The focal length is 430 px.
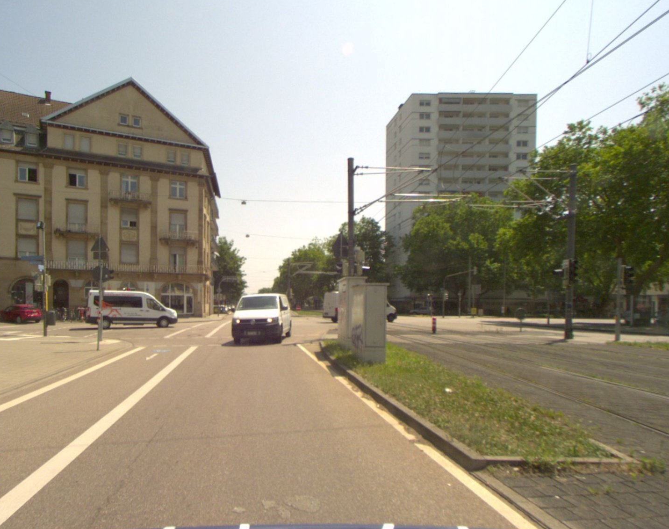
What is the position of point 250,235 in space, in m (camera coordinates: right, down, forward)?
(-11.57, -3.90, 56.25)

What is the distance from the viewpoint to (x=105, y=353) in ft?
42.8

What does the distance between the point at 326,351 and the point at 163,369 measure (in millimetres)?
4771

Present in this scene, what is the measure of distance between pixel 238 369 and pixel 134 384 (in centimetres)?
273

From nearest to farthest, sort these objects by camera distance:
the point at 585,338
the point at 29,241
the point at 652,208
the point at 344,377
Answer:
the point at 344,377
the point at 585,338
the point at 29,241
the point at 652,208

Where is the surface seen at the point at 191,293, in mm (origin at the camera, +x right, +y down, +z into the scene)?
(-15659, 3071, 43798)

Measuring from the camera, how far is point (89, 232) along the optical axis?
3789 centimetres

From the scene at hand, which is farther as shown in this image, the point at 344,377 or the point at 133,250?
the point at 133,250

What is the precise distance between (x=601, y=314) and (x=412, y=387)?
301 feet

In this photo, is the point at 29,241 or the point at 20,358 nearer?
the point at 20,358

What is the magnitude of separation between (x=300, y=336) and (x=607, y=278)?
2933 inches

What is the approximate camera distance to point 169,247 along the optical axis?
42626mm

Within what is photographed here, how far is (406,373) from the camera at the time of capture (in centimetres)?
901

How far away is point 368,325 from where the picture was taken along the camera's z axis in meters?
9.60

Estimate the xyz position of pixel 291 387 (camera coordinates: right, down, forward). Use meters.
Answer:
(-0.88, 2.39, 8.05)

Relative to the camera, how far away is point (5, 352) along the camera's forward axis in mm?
11900

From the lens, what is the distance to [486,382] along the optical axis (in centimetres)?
877

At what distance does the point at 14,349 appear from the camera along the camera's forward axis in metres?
12.7

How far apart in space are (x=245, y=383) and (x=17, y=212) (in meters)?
38.2

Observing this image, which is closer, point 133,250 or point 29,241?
point 29,241

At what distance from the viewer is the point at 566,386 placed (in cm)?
880

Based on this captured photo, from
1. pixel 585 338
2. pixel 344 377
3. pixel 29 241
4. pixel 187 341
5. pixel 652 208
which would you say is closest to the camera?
pixel 344 377

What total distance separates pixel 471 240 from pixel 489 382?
2663 inches
